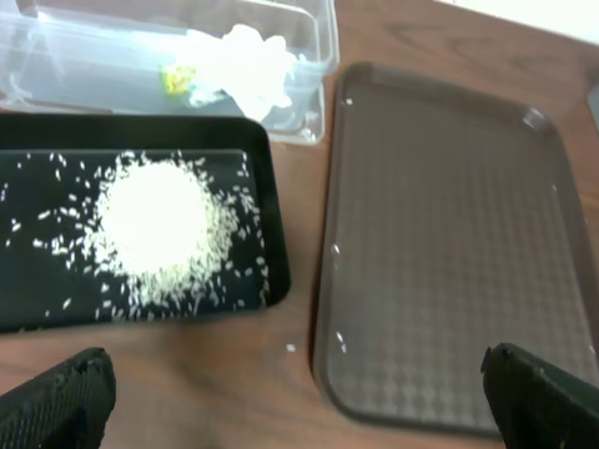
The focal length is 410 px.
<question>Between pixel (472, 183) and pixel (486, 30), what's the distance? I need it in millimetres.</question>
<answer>That's roughly 304mm.</answer>
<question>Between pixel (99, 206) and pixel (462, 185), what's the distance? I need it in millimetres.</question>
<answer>That's roughly 374mm.</answer>
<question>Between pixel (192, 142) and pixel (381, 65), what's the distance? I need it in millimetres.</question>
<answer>That's roughly 260mm.</answer>
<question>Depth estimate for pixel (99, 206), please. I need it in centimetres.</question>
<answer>The camera is 35.2cm from pixel (99, 206).</answer>
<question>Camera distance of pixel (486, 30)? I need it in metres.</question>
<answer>Pixel (486, 30) sits about 0.613m away.</answer>
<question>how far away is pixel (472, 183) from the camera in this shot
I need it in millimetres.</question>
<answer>Depth: 461mm.</answer>
